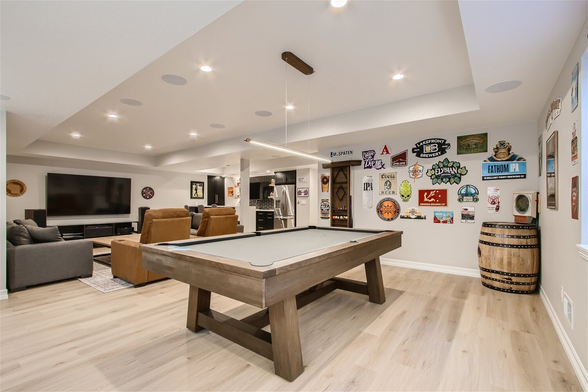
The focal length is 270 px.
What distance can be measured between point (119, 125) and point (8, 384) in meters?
4.46

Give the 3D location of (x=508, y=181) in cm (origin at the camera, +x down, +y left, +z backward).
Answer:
(-20, -304, -387)

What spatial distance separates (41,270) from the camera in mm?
3594

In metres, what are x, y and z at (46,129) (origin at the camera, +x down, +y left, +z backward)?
(-1.01, 3.79, -4.18)

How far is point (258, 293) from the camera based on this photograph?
1.41 meters

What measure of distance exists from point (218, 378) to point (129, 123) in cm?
478

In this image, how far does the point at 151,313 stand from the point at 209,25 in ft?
8.99

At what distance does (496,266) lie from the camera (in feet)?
11.1

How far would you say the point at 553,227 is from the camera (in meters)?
2.55

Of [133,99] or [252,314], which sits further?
[133,99]

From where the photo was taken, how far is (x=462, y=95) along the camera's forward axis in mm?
3338

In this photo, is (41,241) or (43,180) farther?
(43,180)

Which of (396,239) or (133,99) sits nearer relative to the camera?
(396,239)

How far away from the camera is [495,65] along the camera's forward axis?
225 cm

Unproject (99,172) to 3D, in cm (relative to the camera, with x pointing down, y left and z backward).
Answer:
(-69, 580, -815)

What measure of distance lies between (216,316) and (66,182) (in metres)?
7.59

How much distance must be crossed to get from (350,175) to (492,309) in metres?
3.09

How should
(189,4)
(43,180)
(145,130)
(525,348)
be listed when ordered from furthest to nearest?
(43,180)
(145,130)
(525,348)
(189,4)

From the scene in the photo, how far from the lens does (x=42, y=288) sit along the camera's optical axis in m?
3.57

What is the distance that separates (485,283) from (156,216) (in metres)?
4.42

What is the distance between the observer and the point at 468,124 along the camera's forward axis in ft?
12.8

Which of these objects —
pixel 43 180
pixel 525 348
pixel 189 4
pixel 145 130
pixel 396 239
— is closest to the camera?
pixel 189 4

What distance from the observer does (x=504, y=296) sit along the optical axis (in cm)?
323
